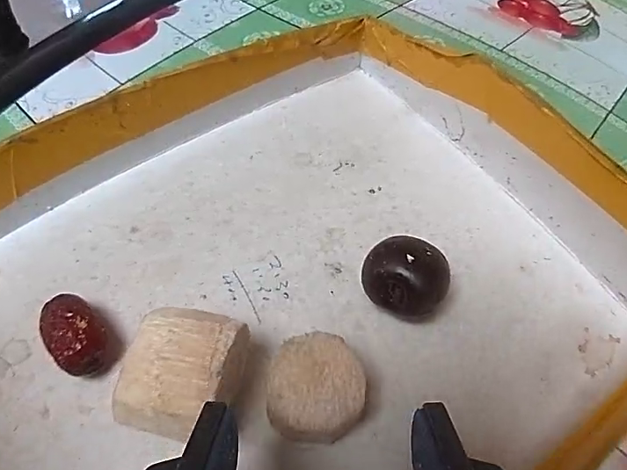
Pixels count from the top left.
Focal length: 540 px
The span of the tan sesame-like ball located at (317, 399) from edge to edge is 1.1 inches.
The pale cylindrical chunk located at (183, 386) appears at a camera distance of 5.2 inches.
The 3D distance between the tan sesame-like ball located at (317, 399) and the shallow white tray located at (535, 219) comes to 4.4 inches.
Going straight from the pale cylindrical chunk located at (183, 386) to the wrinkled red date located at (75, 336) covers 1.8 inches.
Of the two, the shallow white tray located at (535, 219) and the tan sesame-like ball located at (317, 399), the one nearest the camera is the tan sesame-like ball.
